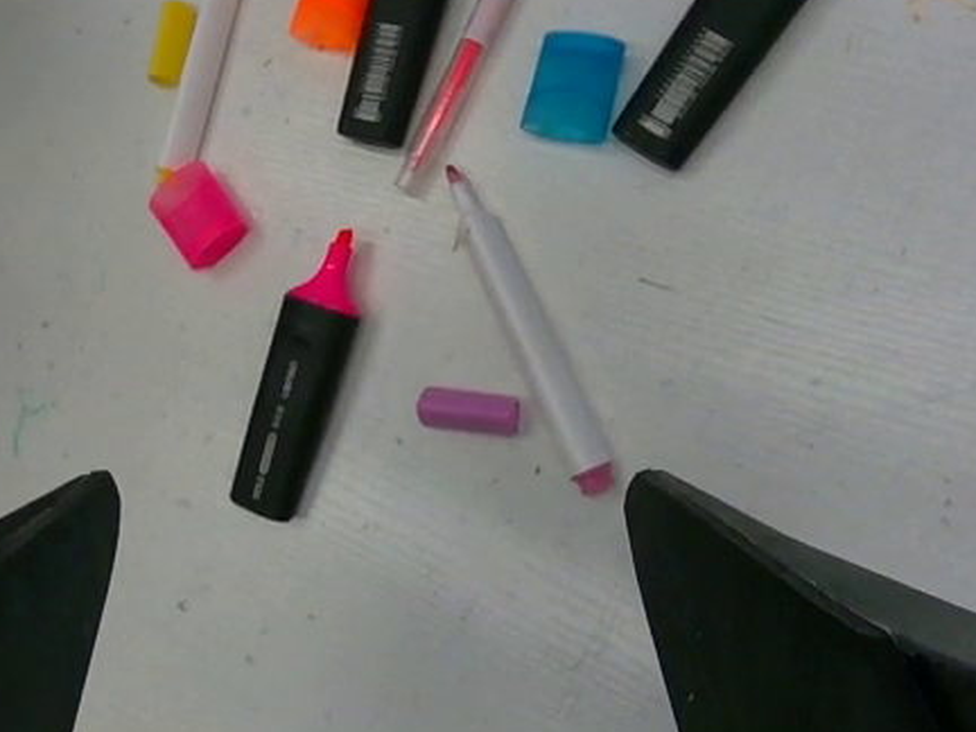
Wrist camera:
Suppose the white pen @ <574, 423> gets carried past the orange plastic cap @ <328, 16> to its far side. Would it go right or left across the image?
left
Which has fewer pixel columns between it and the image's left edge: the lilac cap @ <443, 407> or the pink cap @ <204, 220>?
the pink cap
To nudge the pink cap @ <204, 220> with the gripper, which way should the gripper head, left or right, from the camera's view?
left
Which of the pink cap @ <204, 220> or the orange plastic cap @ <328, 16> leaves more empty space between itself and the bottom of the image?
the orange plastic cap
